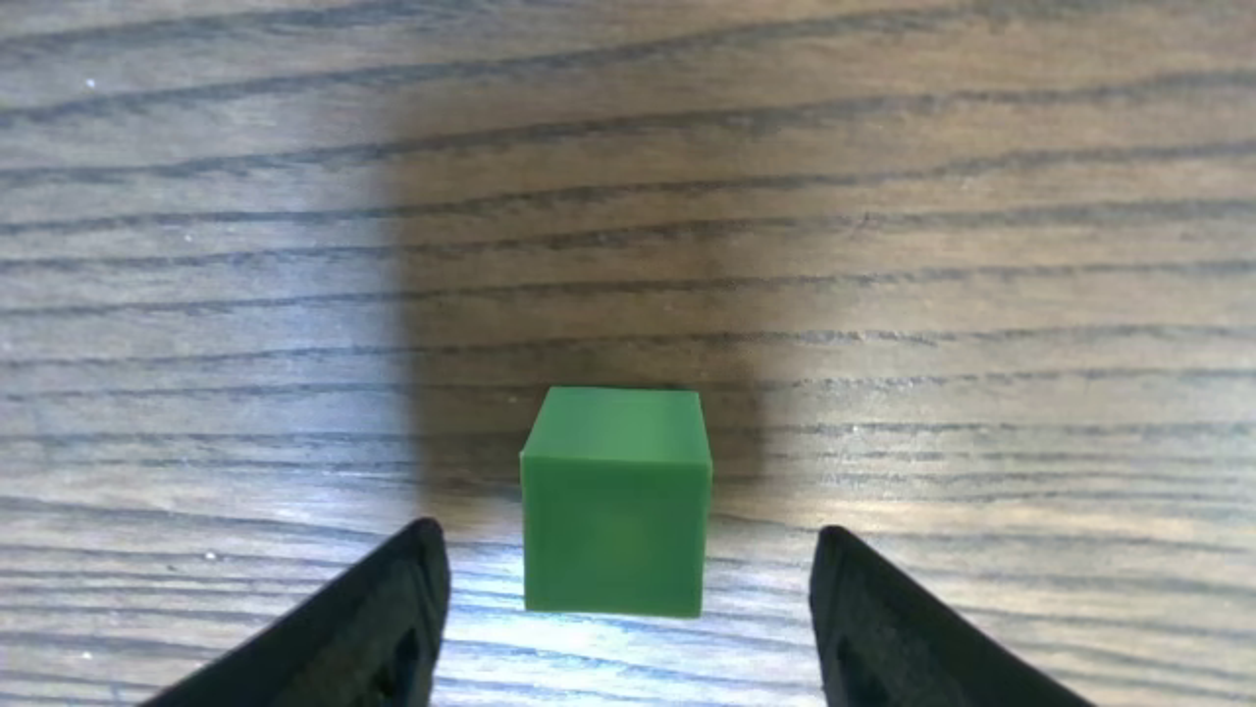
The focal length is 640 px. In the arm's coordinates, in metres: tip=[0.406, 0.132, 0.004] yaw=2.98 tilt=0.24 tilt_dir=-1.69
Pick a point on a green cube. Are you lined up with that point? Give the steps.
Green cube: pixel (617, 450)
Going straight down, the gripper lands at: (627, 557)
Error right in the picture ≈ -0.002 m
Error up in the picture ≈ 0.019 m
Picture right, in the arm's axes = (cos(yaw), sin(yaw)) = (cos(2.98), sin(2.98)) = (-0.987, 0.161)
Picture up, in the arm's axes = (-sin(yaw), cos(yaw)) = (-0.161, -0.987)
Move = error right · picture right + error up · picture up = -0.002 · (-0.987, 0.161) + 0.019 · (-0.161, -0.987) = (-0.001, -0.019) m
Goal = tip + move = (0.406, 0.132) + (-0.001, -0.019) = (0.405, 0.113) m
Distance to move = √((-0.001)² + (-0.019)²) = 0.019 m
Lined up (within 0.02 m)? 0.019 < 0.02, so yes
